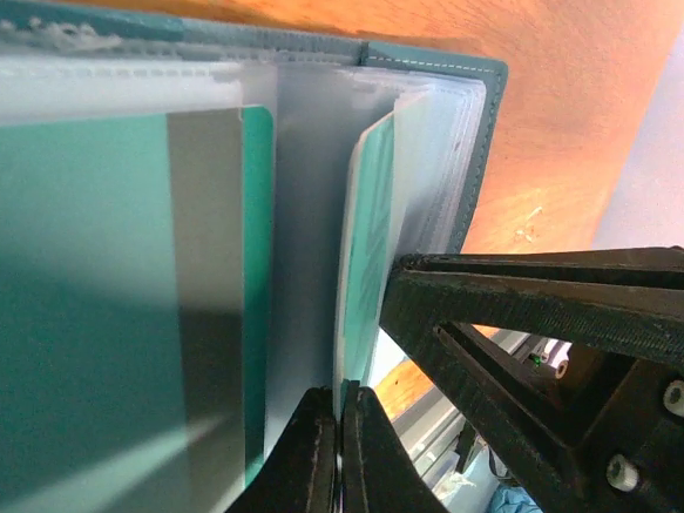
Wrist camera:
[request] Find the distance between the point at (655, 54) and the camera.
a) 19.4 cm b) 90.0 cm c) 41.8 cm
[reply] c
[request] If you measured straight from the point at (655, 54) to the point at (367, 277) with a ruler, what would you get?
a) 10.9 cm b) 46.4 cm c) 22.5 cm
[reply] b
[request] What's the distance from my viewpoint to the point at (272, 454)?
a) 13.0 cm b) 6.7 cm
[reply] b
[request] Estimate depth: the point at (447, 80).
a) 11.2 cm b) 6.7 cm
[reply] a
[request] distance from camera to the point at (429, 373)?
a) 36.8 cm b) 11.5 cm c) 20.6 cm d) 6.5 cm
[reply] b
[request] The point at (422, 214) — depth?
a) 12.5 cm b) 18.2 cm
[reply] a
